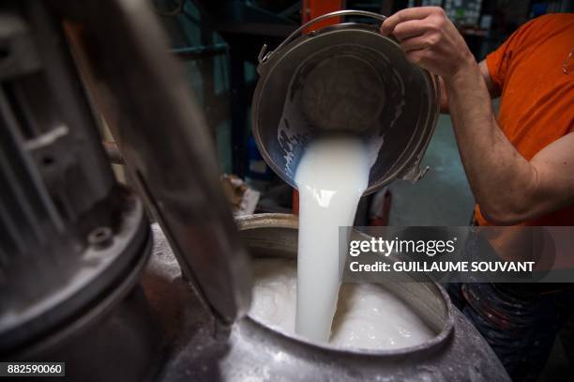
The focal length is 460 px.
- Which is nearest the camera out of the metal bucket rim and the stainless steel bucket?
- The metal bucket rim.
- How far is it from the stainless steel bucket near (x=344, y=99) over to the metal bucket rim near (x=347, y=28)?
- Roughly 20.3 centimetres.
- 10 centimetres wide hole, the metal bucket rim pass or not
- No.
